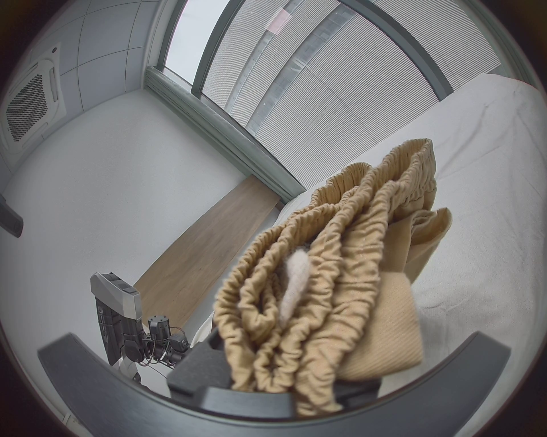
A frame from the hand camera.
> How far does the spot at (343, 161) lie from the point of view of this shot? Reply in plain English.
Roughly 41.8 inches.
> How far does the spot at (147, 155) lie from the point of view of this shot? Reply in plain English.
Roughly 39.2 inches.
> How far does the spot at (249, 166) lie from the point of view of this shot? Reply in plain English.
Roughly 54.0 inches.
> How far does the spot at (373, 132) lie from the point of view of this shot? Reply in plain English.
Roughly 32.1 inches.
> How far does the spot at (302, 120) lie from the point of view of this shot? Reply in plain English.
Roughly 40.4 inches.
